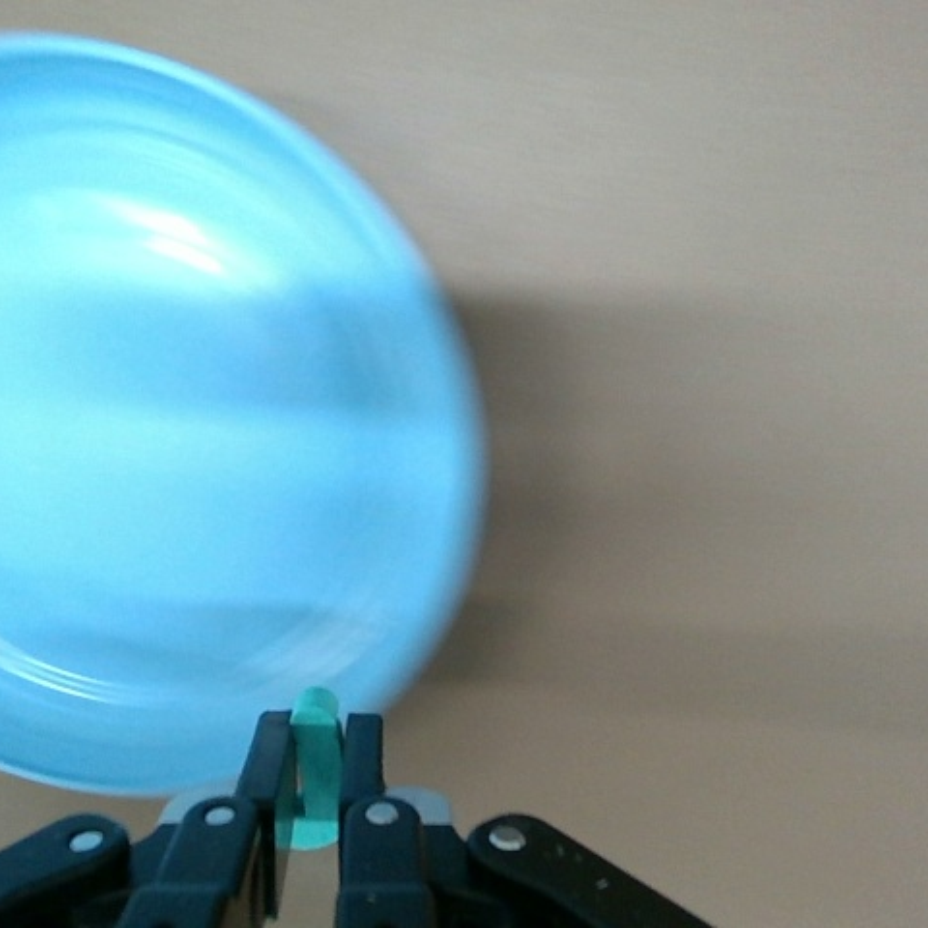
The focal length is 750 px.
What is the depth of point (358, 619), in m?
0.205
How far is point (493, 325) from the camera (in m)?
0.196
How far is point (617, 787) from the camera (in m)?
0.236
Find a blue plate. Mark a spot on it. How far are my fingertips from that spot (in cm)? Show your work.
Where the fingertips would meet: at (318, 755), depth ≈ 16.4 cm
Blue plate: at (89, 406), depth ≈ 20.4 cm
Forward = object depth - fingertip depth = 20.4 - 16.4 = 4.0 cm
Right of the fingertips ≈ -6.5 cm
Down from the fingertips ≈ -8.0 cm
Total distance = √(forward² + right² + down²) = √(4.0² + (-6.5)² + (-8.0)²) = 11.1 cm
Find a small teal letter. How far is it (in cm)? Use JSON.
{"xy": [312, 770], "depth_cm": 14.8}
